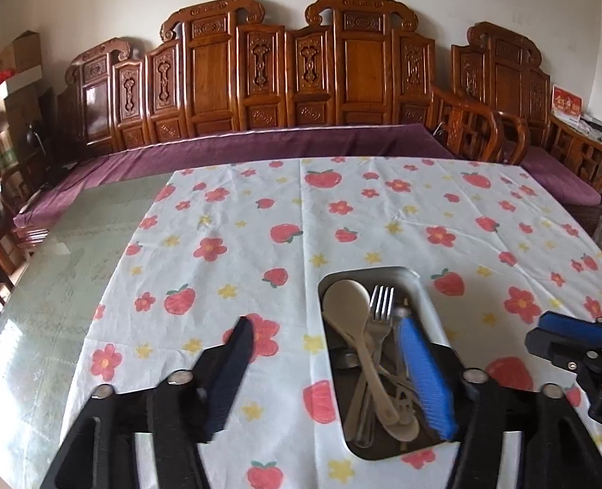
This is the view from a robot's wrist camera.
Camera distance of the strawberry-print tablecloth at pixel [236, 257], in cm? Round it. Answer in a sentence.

In this image, the depth of the strawberry-print tablecloth at pixel [236, 257] is roughly 43 centimeters.

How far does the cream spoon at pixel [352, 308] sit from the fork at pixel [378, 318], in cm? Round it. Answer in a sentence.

The actual distance between the fork at pixel [378, 318] and the cream spoon at pixel [352, 308] is close to 3 centimeters.

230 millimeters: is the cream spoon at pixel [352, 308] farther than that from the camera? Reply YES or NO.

YES

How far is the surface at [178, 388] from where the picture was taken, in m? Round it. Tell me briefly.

The depth of the surface at [178, 388] is 0.08 meters.

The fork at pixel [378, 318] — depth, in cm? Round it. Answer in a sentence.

Looking through the camera, the fork at pixel [378, 318] is about 30 centimeters away.

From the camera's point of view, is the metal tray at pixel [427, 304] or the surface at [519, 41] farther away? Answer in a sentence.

Comparing how far the surface at [519, 41] and the metal tray at pixel [427, 304] are from the camera, the farther is the surface at [519, 41].

